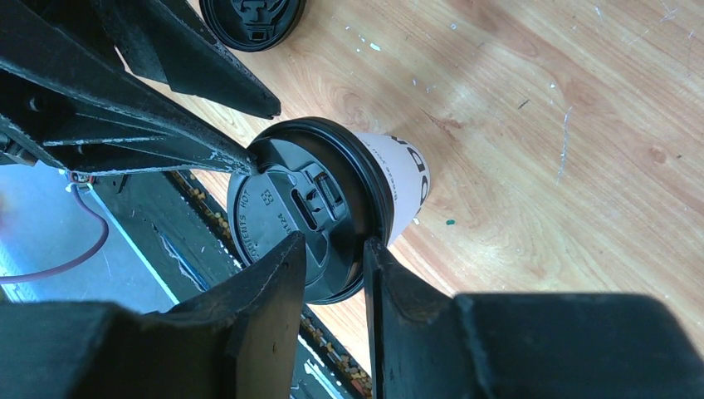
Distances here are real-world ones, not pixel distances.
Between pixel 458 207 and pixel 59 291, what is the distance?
66.3 cm

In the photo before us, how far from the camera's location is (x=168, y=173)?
40.2 cm

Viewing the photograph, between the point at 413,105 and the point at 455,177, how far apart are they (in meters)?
0.057

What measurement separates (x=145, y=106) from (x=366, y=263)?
9.5 cm

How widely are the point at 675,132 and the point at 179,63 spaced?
0.244 m

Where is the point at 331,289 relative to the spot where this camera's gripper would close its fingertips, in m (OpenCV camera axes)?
(-0.001, 0.022, 0.007)

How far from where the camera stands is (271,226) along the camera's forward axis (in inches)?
6.52

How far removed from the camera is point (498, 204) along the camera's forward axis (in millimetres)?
230

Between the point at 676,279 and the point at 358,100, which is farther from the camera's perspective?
the point at 358,100

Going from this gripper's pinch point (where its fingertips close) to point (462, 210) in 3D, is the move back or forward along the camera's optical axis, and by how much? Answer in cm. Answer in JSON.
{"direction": "forward", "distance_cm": 9.2}

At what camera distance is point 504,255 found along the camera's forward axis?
0.234 meters

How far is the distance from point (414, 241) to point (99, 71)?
211mm

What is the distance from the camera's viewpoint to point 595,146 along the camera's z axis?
198 millimetres

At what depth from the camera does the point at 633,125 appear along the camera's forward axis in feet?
0.616

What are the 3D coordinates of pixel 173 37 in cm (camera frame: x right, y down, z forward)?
(-7.1, -6.5, 14.4)

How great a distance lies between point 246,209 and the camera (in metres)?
0.173

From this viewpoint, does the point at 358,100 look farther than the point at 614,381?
Yes

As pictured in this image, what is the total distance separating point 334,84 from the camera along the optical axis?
0.269 metres

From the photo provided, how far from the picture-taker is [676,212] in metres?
0.187

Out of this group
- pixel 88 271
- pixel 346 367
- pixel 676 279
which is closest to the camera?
pixel 676 279

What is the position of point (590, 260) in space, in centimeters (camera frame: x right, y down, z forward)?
(14.4, 3.8, 21.1)

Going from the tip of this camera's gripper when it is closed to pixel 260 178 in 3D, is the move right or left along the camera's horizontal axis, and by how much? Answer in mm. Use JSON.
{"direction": "left", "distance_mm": 34}

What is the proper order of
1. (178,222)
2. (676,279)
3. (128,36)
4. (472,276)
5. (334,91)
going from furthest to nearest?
(178,222)
(334,91)
(472,276)
(676,279)
(128,36)

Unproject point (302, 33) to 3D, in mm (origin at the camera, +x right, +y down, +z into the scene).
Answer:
(-35, -126, 273)

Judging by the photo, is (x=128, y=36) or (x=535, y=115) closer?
(x=128, y=36)

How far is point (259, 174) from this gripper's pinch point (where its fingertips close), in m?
0.047
